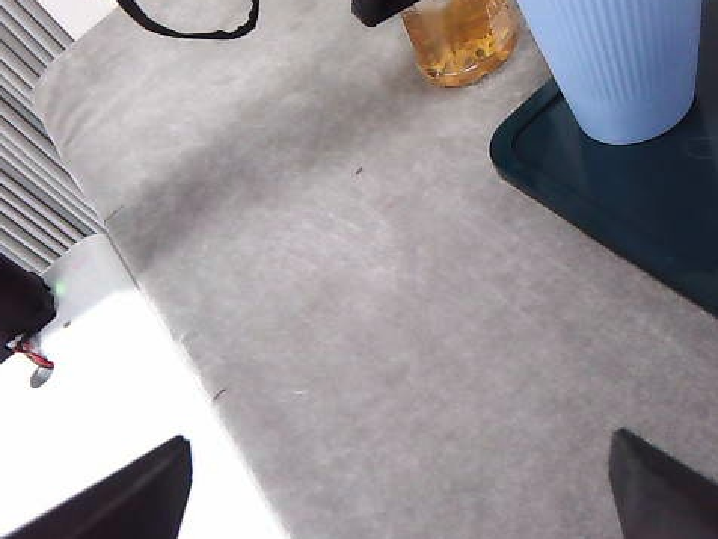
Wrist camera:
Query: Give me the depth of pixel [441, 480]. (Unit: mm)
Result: ~280 millimetres
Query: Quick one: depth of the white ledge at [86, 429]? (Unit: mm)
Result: ~402 millimetres
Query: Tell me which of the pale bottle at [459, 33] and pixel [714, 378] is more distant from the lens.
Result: the pale bottle at [459, 33]
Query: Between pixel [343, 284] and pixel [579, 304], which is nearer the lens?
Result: pixel [579, 304]
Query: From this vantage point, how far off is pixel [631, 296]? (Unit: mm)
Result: ~285 millimetres
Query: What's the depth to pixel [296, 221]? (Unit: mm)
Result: ~420 millimetres
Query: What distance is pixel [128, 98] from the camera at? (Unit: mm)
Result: ~627 millimetres
